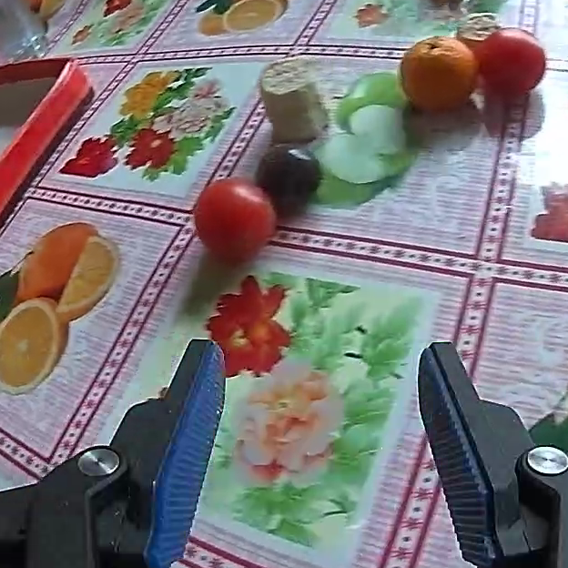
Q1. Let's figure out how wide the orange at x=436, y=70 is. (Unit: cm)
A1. Approx. 3.4 centimetres.

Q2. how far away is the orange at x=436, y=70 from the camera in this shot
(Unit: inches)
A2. Approx. 9.2 inches.

